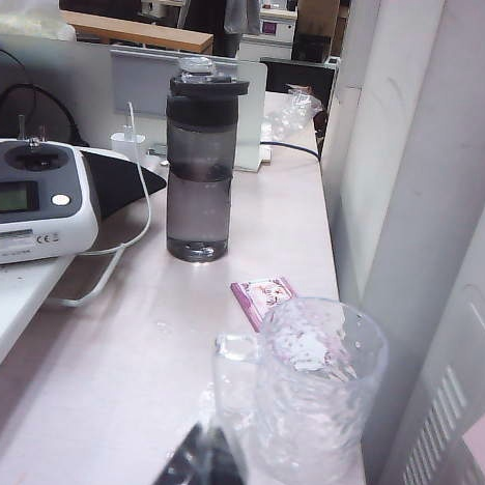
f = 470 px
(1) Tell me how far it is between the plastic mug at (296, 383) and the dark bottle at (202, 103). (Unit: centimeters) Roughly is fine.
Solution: 29 centimeters
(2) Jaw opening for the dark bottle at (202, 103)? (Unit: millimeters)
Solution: 66 millimeters
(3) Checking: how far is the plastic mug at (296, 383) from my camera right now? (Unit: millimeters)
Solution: 263 millimeters
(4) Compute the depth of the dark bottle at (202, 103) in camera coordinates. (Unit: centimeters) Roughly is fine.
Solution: 44 centimeters
